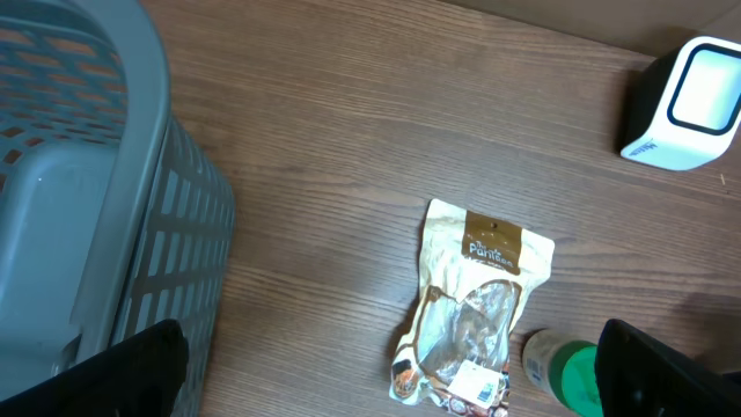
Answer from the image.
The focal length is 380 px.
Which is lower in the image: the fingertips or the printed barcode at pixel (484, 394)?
the printed barcode at pixel (484, 394)

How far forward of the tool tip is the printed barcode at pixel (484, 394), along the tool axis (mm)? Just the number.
194

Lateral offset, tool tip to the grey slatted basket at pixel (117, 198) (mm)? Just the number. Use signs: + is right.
-105

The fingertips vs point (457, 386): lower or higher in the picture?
higher

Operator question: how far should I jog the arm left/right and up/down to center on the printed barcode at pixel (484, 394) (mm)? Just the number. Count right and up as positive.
(+117, -271)

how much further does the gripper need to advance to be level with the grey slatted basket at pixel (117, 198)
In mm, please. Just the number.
70

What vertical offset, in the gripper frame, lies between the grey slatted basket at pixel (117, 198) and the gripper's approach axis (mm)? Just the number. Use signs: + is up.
+8

